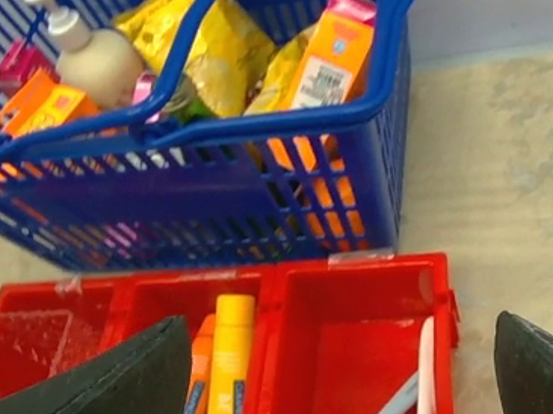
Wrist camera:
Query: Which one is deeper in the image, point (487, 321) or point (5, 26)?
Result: Point (5, 26).
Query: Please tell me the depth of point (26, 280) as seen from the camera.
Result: Roughly 61.7 centimetres.
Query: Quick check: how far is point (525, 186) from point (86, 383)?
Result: Roughly 45.2 centimetres.
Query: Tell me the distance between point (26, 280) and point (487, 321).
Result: Roughly 44.8 centimetres.
